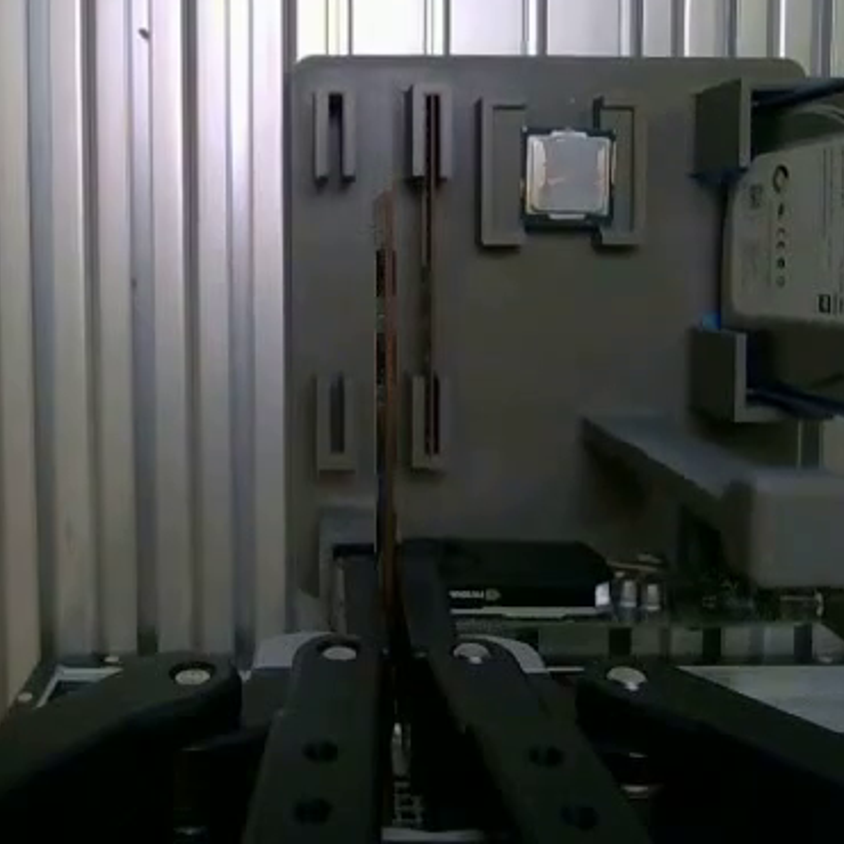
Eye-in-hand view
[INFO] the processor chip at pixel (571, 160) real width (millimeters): 34
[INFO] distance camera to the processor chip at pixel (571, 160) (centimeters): 34
